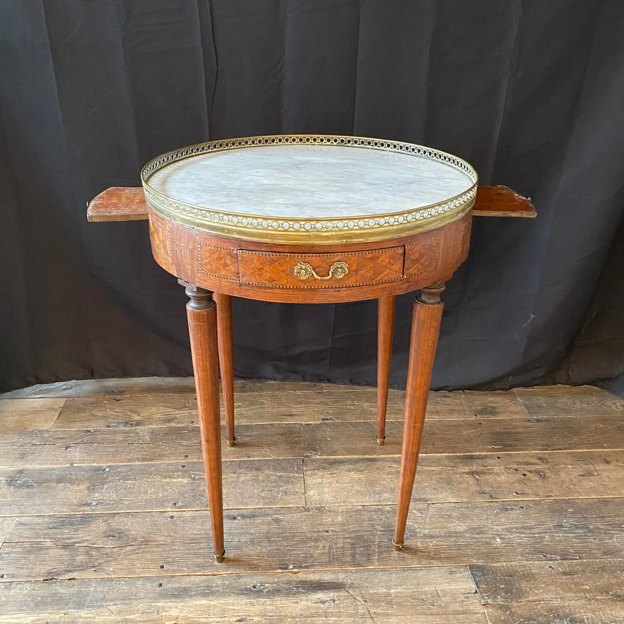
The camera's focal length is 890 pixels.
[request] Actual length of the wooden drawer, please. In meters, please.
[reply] 0.30
